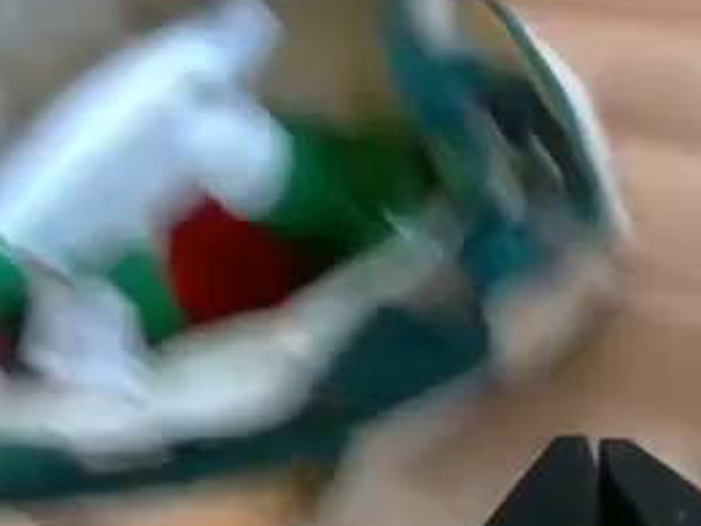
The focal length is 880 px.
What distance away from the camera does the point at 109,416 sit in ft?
0.71

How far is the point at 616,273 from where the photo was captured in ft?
0.98

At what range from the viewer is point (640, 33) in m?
0.31

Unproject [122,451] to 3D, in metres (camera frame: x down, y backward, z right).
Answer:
(0.044, -0.211, -0.051)

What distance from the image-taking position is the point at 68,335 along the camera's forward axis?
0.759 feet

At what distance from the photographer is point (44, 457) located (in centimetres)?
21.3

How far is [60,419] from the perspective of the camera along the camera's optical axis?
0.22 metres

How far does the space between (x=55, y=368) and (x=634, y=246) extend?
18.6 cm

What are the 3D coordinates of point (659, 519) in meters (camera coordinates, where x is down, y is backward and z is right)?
(0.023, -0.075, 0.028)

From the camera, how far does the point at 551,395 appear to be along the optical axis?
0.30m

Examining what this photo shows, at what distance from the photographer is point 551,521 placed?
0.07 meters

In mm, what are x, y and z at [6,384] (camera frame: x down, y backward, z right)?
(30, -229, -81)

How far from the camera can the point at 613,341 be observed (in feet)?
0.96

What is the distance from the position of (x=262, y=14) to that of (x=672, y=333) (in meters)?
0.16
